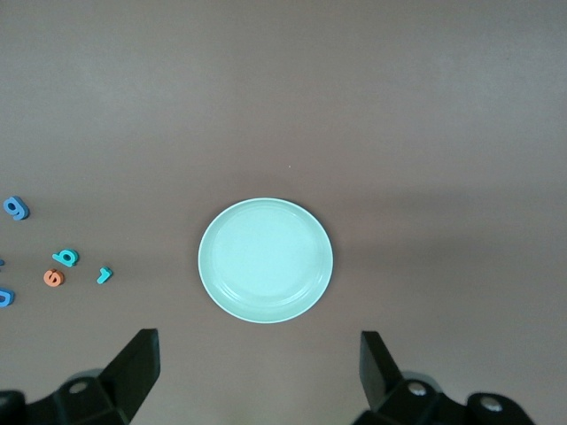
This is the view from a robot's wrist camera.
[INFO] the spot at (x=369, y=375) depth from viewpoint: 5 inches
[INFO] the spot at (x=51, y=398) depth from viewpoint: 4 inches
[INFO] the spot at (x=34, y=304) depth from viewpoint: 21 inches
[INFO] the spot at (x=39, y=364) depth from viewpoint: 23 inches
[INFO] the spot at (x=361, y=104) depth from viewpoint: 19 inches
